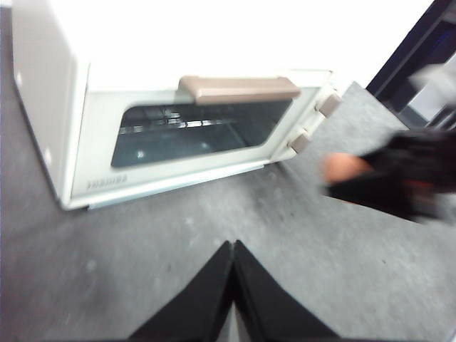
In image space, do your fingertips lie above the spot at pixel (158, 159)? no
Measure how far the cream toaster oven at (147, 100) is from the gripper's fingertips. 0.195m
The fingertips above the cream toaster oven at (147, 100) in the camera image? no
